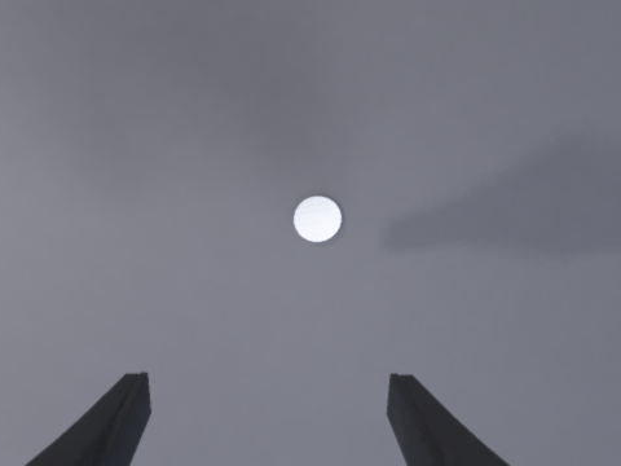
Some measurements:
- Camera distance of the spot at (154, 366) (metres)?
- approximately 0.195 m
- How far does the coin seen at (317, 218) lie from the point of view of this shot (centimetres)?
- approximately 17.6 cm
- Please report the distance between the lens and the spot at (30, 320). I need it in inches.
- approximately 7.2 in
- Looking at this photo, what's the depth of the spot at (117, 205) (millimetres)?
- approximately 169 mm
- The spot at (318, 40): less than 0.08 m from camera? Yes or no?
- no
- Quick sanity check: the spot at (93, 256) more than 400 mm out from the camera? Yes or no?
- no
